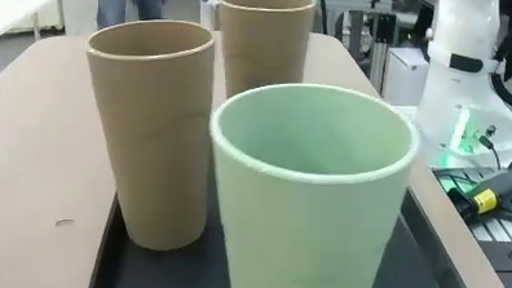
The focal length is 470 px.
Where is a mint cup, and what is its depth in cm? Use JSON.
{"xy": [313, 230], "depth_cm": 17.2}
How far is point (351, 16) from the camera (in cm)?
239.9
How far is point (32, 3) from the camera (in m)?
1.183
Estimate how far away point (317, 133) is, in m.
0.237
